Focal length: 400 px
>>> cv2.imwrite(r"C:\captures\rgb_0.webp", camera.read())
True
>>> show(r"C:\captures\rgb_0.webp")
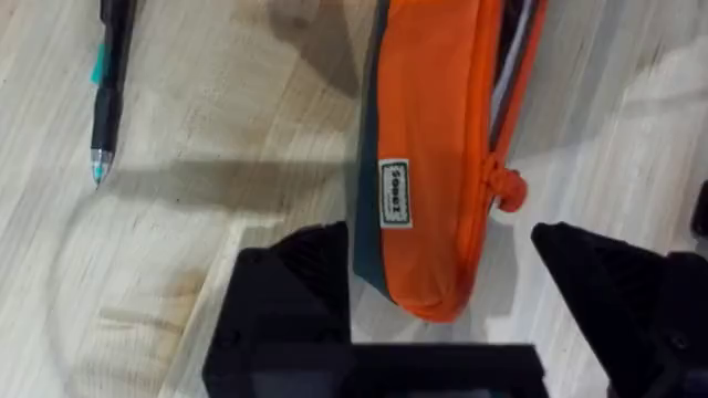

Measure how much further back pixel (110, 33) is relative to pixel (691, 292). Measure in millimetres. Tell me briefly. 83mm.
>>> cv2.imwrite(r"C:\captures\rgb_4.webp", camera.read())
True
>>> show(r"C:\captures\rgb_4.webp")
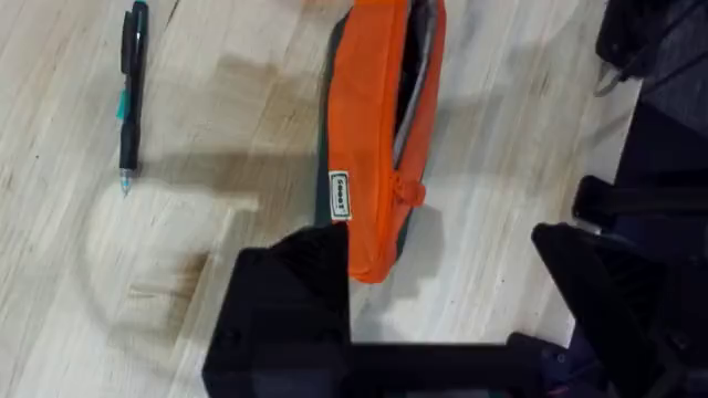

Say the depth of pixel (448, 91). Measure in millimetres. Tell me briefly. 377mm, roughly.
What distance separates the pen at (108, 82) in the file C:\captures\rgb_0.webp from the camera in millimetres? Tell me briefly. 222mm from the camera.
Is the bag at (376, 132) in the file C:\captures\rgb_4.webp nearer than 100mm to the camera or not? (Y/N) N
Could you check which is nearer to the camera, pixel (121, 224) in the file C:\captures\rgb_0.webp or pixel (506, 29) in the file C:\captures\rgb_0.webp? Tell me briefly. Pixel (506, 29) in the file C:\captures\rgb_0.webp.
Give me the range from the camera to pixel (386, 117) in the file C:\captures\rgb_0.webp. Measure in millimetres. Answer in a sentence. I'd estimate 213mm.
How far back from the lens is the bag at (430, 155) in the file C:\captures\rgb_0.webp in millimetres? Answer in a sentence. It's about 185mm away.
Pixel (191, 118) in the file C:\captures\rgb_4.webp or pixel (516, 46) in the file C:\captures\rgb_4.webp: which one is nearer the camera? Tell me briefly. Looks like pixel (191, 118) in the file C:\captures\rgb_4.webp.
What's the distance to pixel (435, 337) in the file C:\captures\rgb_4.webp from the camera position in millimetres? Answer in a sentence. I'd estimate 370mm.
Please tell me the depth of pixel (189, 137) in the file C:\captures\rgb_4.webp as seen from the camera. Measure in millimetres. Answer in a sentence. It's roughly 319mm from the lens.
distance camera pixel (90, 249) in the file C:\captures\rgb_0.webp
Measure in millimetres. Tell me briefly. Depth: 223mm.
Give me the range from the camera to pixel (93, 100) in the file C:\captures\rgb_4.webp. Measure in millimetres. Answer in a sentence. Pixel (93, 100) in the file C:\captures\rgb_4.webp sits about 302mm away.
